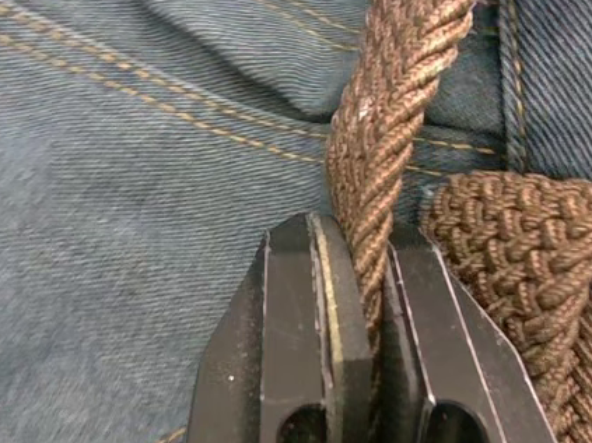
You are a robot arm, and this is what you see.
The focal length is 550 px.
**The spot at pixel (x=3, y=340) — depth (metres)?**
about 0.095 meters

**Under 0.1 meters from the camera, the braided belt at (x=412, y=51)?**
yes

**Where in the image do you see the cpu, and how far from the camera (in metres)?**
no cpu in this image

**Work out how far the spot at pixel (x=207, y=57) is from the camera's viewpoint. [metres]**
about 0.108 meters

